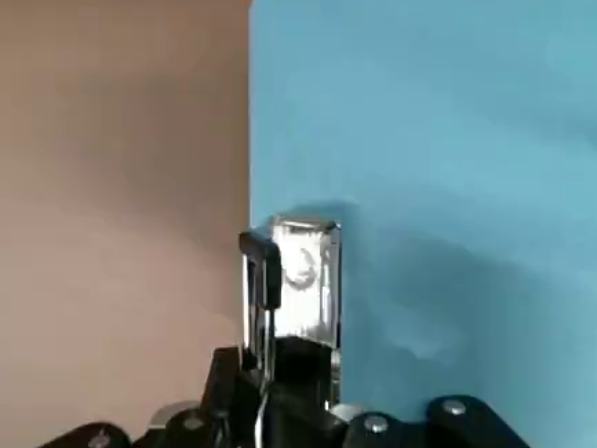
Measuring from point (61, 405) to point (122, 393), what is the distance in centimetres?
3.3

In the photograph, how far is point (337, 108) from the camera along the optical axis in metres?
0.132

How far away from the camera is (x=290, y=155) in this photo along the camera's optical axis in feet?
0.449

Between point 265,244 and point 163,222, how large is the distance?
0.071m

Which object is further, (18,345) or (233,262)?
(18,345)

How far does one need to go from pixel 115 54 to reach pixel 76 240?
0.072 meters

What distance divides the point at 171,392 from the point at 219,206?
0.076m

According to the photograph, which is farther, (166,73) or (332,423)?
(166,73)

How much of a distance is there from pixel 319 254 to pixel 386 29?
0.186 ft

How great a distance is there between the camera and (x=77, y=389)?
21.7 centimetres

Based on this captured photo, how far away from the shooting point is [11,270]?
214mm

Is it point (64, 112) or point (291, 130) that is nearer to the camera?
point (291, 130)

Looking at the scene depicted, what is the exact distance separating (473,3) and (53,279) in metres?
0.178

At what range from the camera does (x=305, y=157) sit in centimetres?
13.6

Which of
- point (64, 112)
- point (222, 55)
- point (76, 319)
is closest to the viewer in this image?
point (222, 55)

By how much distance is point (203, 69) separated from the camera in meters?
0.168

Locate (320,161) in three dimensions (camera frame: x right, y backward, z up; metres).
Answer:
(0.005, -0.135, 0.016)

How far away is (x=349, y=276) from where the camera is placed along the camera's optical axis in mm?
135

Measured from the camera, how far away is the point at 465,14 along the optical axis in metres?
0.121

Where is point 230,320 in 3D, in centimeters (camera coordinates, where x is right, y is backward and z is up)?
(-2.4, -18.7, -3.3)

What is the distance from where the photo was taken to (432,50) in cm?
12.4

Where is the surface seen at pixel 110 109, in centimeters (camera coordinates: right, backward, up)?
(-6.6, -18.2, 4.0)

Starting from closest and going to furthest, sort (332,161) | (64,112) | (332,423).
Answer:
1. (332,423)
2. (332,161)
3. (64,112)
